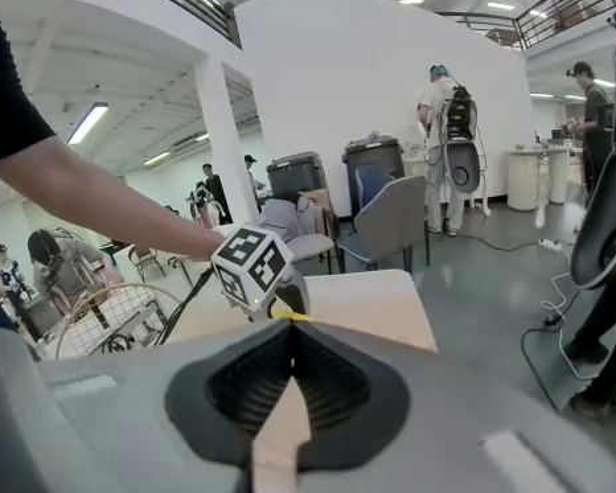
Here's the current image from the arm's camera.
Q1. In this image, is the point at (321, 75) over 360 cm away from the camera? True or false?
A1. False.

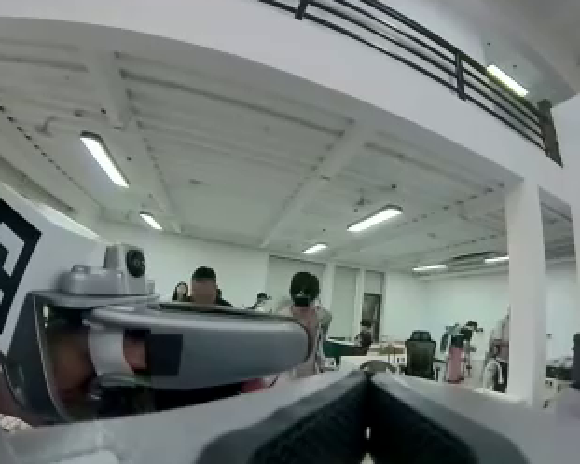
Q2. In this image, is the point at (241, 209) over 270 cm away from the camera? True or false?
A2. True.

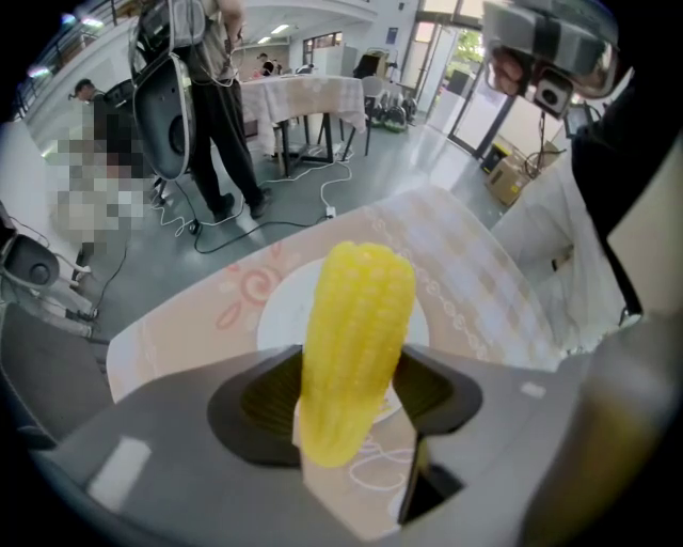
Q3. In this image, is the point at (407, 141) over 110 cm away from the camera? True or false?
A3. True.

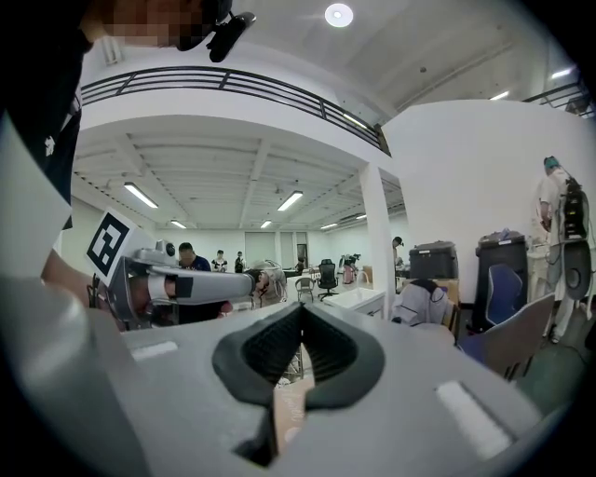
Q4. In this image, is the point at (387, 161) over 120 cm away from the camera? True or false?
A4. True.

